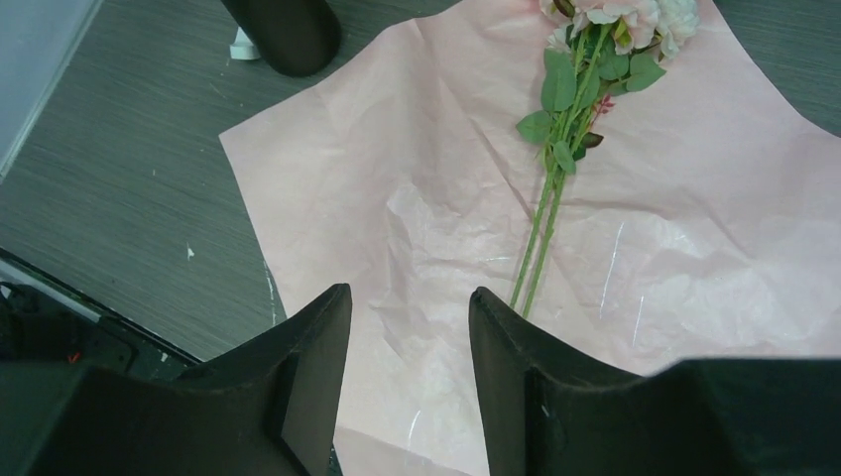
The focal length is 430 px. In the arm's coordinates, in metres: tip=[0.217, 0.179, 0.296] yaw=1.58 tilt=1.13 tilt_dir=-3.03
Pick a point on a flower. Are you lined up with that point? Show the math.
Flower: at (678, 22)
Going straight down, the gripper lands at: (469, 332)
Offset right in the image ≈ 0.201 m
Offset up in the image ≈ 0.266 m
Image right, in the arm's axes = (cos(yaw), sin(yaw)) = (cos(1.58), sin(1.58)) = (-0.009, 1.000)
Image up, in the arm's axes = (-sin(yaw), cos(yaw)) = (-1.000, -0.009)
Move = offset right · image right + offset up · image up = 0.201 · (-0.009, 1.000) + 0.266 · (-1.000, -0.009) = (-0.268, 0.199) m
New position = tip + move = (0.217, 0.179) + (-0.268, 0.199) = (-0.051, 0.378) m
Distance to move = √((-0.268)² + 0.199²) = 0.334 m
Lined up (within 0.02 m)? 0.334 ≥ 0.02, so no
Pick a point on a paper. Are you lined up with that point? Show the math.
Paper: at (387, 169)
Going straight down, the gripper lands at: (469, 332)
Offset right in the image ≈ -0.080 m
Offset up in the image ≈ 0.171 m
Image right, in the arm's axes = (cos(yaw), sin(yaw)) = (cos(1.58), sin(1.58)) = (-0.009, 1.000)
Image up, in the arm's axes = (-sin(yaw), cos(yaw)) = (-1.000, -0.009)
Move = offset right · image right + offset up · image up = -0.080 · (-0.009, 1.000) + 0.171 · (-1.000, -0.009) = (-0.170, -0.082) m
New position = tip + move = (0.217, 0.179) + (-0.170, -0.082) = (0.047, 0.097) m
Distance to move = √((-0.170)² + (-0.082)²) = 0.189 m
Lined up (within 0.02 m)? 0.189 ≥ 0.02, so no
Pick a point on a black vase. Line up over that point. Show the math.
Black vase: at (290, 27)
Going straight down, the gripper lands at: (469, 332)
Offset right in the image ≈ -0.166 m
Offset up in the image ≈ 0.304 m
Image right, in the arm's axes = (cos(yaw), sin(yaw)) = (cos(1.58), sin(1.58)) = (-0.009, 1.000)
Image up, in the arm's axes = (-sin(yaw), cos(yaw)) = (-1.000, -0.009)
Move = offset right · image right + offset up · image up = -0.166 · (-0.009, 1.000) + 0.304 · (-1.000, -0.009) = (-0.303, -0.169) m
New position = tip + move = (0.217, 0.179) + (-0.303, -0.169) = (-0.086, 0.010) m
Distance to move = √((-0.303)² + (-0.169)²) = 0.347 m
Lined up to begin with (within 0.02 m)? 0.347 ≥ 0.02, so no
